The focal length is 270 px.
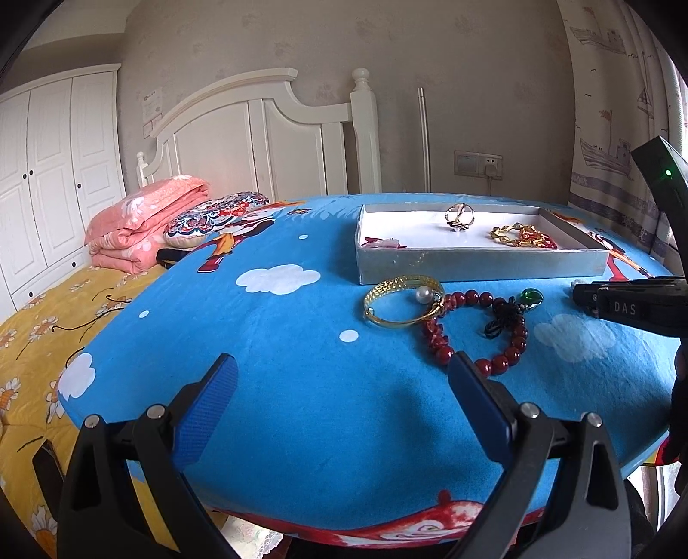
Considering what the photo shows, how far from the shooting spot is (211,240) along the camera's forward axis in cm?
40.1

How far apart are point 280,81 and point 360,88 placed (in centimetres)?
33.4

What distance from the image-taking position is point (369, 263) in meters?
0.22

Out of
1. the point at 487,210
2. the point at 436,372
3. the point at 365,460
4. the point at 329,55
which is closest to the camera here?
the point at 365,460

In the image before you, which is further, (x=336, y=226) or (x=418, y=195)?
(x=418, y=195)

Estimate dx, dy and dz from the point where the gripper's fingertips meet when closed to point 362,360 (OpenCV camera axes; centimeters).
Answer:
(1.2, 1.2, 2.5)

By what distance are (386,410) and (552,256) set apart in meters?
0.21

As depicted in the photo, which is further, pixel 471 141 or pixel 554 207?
pixel 471 141

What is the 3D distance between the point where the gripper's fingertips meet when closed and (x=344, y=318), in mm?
64

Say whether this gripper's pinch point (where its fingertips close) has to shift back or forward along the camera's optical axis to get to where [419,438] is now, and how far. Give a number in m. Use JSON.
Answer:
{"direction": "back", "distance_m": 0.026}

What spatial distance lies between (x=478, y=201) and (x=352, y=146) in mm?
544

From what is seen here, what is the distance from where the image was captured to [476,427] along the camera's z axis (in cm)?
7.9

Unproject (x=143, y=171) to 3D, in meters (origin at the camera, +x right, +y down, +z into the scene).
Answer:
(-1.332, -0.744, 1.285)

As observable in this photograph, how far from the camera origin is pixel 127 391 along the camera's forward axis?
0.428ft

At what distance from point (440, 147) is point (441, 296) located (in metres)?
0.82

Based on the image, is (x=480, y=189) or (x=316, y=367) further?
(x=480, y=189)

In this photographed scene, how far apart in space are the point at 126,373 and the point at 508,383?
26.4 centimetres

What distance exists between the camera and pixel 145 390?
134 millimetres

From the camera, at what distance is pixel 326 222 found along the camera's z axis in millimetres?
416

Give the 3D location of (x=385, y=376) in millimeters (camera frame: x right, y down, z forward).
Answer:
(24, 53, 143)

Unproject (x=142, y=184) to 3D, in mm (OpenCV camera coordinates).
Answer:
(-1346, -664, 1316)

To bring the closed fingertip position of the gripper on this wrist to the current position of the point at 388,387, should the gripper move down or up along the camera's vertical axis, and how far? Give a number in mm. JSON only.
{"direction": "down", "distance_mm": 22}

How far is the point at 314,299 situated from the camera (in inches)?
8.70

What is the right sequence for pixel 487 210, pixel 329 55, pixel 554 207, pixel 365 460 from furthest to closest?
pixel 329 55 > pixel 554 207 > pixel 487 210 > pixel 365 460

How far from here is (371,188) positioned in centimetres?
88.3

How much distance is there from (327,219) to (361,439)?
371 mm

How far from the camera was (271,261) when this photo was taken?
0.30 metres
